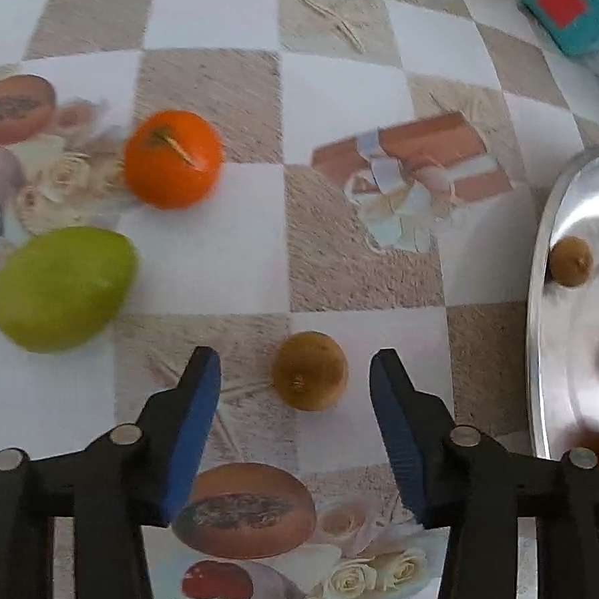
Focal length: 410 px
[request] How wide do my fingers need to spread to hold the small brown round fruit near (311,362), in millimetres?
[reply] I'd say 25mm.
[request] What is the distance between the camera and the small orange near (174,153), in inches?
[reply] I'd say 5.1in.
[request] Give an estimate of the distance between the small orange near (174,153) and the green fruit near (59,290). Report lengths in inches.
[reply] Best guess: 2.3in.
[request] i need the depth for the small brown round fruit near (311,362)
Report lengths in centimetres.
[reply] I'd say 12.8cm.
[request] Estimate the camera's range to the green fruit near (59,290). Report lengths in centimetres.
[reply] It's 10.9cm away.
